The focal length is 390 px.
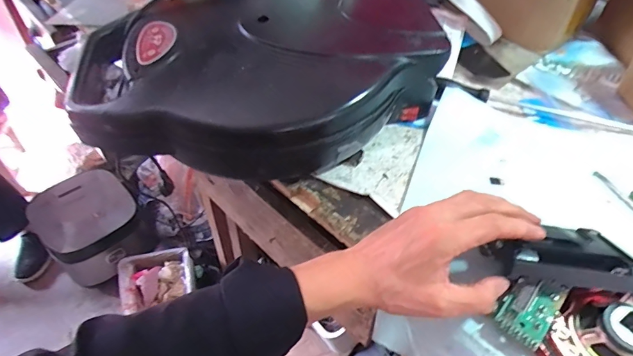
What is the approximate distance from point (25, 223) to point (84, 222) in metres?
0.149

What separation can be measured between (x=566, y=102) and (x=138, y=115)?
1.777 feet

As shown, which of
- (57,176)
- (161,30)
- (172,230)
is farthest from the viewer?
(57,176)

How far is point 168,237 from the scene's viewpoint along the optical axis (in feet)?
3.956

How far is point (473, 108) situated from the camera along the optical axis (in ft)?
1.701

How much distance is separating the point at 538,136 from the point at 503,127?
0.043m

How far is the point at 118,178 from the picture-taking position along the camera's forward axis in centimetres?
119.2

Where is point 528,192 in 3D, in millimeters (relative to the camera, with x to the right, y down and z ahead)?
(238, 16, 439)

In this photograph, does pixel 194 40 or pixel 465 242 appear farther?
pixel 194 40

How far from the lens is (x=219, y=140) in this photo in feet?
1.275

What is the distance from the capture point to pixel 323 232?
1.608 feet

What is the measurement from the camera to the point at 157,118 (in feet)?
1.284

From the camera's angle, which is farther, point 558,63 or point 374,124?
point 558,63

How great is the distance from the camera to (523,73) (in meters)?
0.579

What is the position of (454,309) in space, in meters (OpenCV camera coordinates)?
(0.105, 0.100, 0.296)

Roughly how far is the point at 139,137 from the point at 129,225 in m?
0.749

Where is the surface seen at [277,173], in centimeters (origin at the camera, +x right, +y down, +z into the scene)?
(-4.1, -0.4, 41.6)

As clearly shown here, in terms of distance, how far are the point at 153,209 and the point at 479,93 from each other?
1009 millimetres

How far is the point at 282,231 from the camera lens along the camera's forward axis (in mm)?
507

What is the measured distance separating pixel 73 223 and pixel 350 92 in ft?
3.257

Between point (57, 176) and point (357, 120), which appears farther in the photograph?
point (57, 176)

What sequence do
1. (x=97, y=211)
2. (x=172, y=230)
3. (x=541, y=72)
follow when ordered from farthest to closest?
(x=172, y=230) > (x=97, y=211) > (x=541, y=72)

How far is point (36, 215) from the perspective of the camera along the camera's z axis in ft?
3.454
